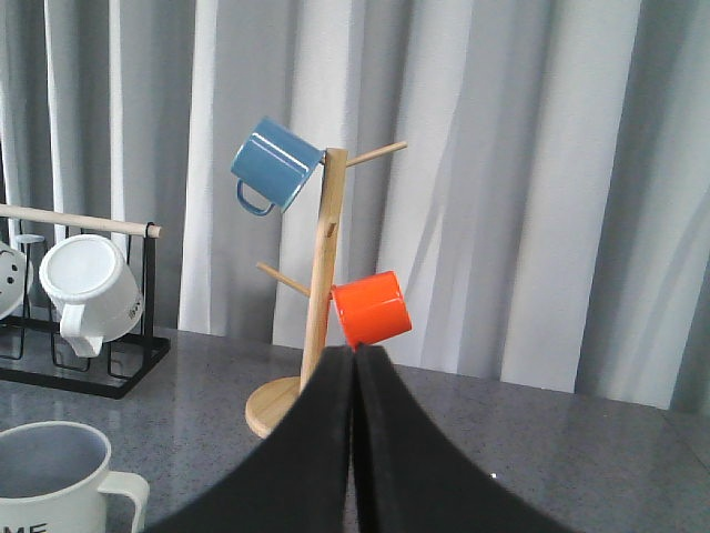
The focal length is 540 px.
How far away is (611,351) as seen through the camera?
70.5cm

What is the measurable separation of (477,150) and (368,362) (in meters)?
0.592

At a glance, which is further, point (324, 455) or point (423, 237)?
point (423, 237)

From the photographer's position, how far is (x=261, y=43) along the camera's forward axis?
0.692 meters

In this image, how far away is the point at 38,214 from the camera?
608 millimetres

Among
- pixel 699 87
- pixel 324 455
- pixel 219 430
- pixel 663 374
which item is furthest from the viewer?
pixel 663 374

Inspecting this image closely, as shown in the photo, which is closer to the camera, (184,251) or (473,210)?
(473,210)

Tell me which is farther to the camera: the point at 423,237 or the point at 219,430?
the point at 423,237

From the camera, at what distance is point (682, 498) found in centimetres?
53.3

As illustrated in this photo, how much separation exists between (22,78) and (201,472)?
22.55 inches

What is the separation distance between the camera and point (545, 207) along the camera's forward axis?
660mm

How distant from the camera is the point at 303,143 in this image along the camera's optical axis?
52.6 cm

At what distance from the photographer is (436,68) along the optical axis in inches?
25.01

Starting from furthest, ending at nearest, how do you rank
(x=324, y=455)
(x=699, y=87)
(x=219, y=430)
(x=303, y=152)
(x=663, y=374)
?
1. (x=663, y=374)
2. (x=699, y=87)
3. (x=219, y=430)
4. (x=303, y=152)
5. (x=324, y=455)

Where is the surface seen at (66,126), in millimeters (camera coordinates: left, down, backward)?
(375, -168, -724)

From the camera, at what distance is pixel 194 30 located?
0.695 metres

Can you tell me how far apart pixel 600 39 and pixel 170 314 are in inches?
26.07

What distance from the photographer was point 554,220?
658 mm

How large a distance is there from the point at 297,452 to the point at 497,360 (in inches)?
28.14

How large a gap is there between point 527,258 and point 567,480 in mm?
260

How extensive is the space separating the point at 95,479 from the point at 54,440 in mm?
66

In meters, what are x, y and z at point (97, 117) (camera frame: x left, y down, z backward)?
(0.340, -0.183, -0.738)

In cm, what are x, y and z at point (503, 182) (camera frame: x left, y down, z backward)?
(-18.9, -8.9, -68.3)
